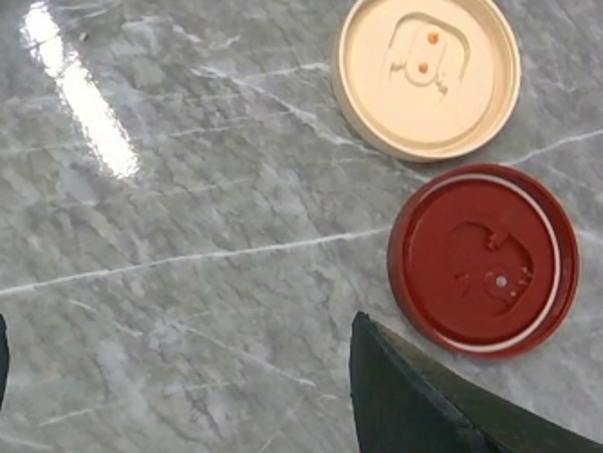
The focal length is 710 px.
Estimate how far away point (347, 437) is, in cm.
42.2
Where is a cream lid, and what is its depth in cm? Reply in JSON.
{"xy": [425, 73], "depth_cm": 44.2}
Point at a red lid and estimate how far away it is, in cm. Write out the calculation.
Pixel: (481, 253)
Endpoints: (483, 165), (483, 356)
Span in pixels = 356 - 165 = 191 px
True span ≈ 11.6 cm
Depth = focal length * true span / span in pixels = 710 * 11.6 / 191 = 43.1 cm
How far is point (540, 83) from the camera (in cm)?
45.9
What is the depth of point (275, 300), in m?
0.42
